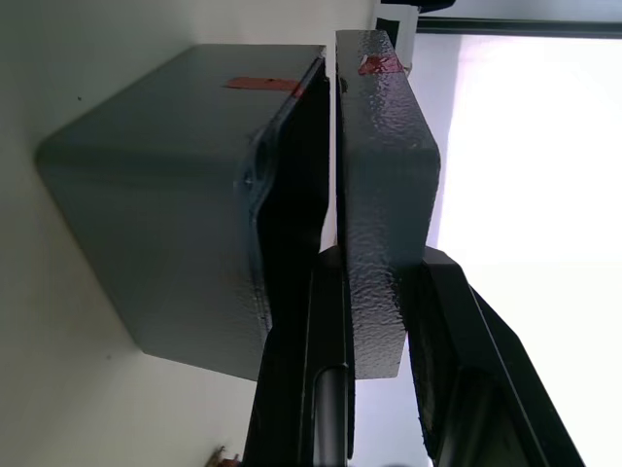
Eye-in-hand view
Measure the straight-line distance from the lid at (384, 175) to the spot at pixel (158, 55). Round it.
Answer: About 3 in.
Estimate how far from the lens the spot at pixel (315, 279) is. Round it.
Answer: About 3 in.
What's the distance to the spot at pixel (401, 324) from the camera position? Round it.
Answer: About 3 in.
Tell which is farther away: the spot at pixel (158, 55) or the lid at (384, 175).
Answer: The spot at pixel (158, 55).
Estimate, in the real 3D scene, the distance from the spot at pixel (136, 137) to the spot at pixel (291, 359). Round it.
Answer: About 2 in.
I'd like the distance from the camera to the spot at pixel (74, 261). Round it.
Answer: About 3 in.
How far does the spot at pixel (209, 252) lie from the point of view of this shot? Round it.
Answer: About 3 in.
